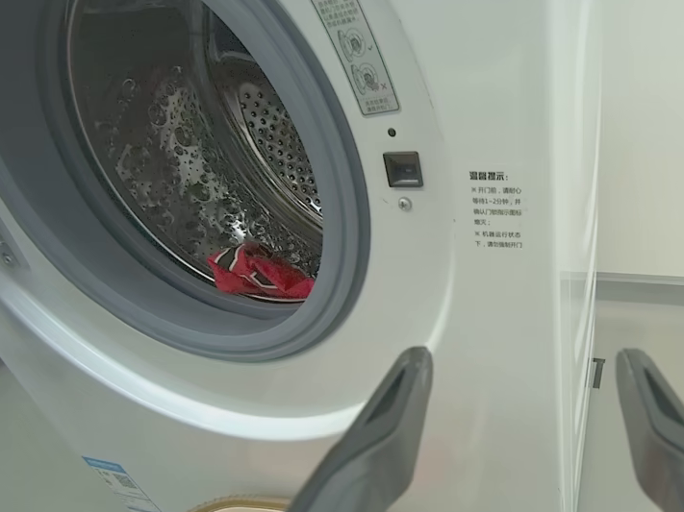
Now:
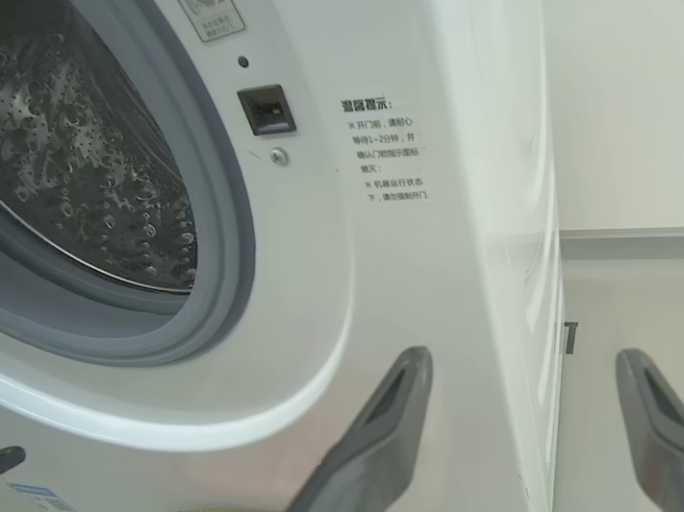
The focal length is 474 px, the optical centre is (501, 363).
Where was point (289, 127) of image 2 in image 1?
[417, 183]
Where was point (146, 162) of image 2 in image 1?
[235, 182]
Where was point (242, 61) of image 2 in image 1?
[391, 132]
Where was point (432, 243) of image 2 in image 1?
[519, 283]
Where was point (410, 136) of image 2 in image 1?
[517, 201]
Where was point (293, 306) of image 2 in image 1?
[388, 323]
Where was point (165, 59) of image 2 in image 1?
[330, 123]
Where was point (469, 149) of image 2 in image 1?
[561, 214]
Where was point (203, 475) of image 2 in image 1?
[273, 463]
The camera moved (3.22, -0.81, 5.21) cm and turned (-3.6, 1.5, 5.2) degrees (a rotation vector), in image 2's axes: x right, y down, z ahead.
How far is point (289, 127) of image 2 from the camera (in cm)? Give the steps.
Match in image 1: (417, 183)
Lens distortion: small
Corrected for the turn = (417, 183) rotated by (3.6, -1.5, -5.2) degrees = (384, 156)
Parallax in x = 384 - 289 = 95 px
Pixels from centre = 384 - 501 = -117 px
Depth = (focal length * move right - pixels from centre * move ahead) / parallax = (474 * 3.22 - (-117) * 5.21) / 95 = (1526.28 - (-609.57)) / 95 = 2135.85 / 95 = 22.5 cm
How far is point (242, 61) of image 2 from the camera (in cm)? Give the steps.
Match in image 1: (391, 132)
Lens distortion: too large to triangulate
Estimated depth ~ 20.7 cm
